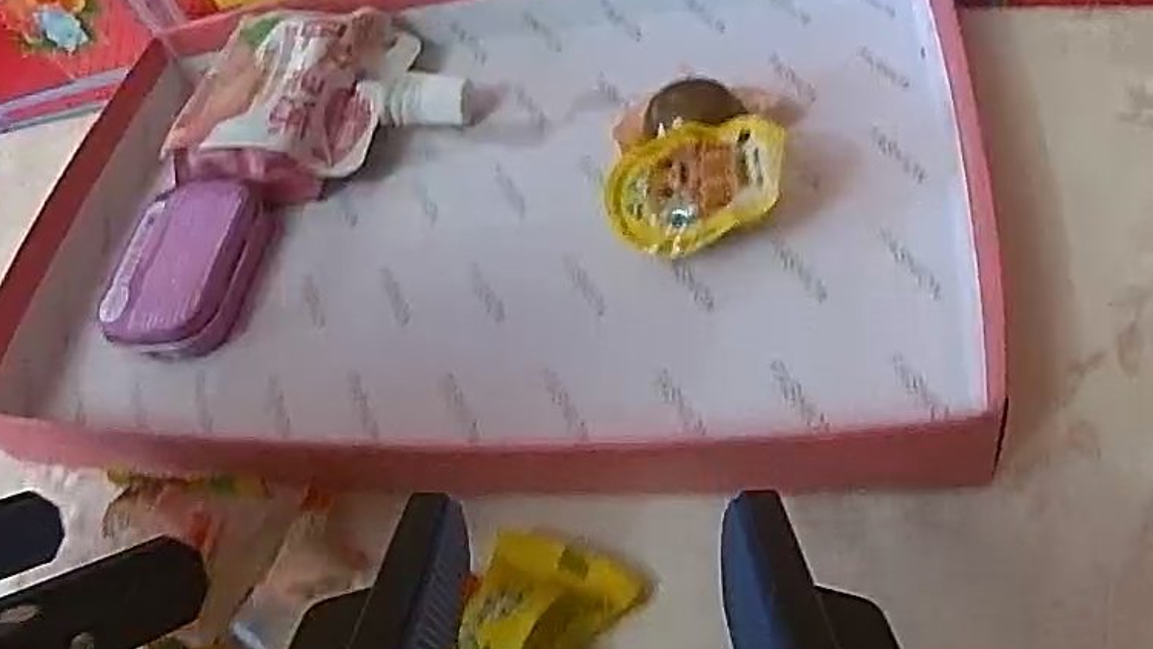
[request] If the centre marker had to be moved to sit on the pink pouch, should the marker go left or right?
[reply] Left
[request] Cutting the print down the middle and keeping only the left piece, would you still have most of the pink pouch?
[reply] Yes
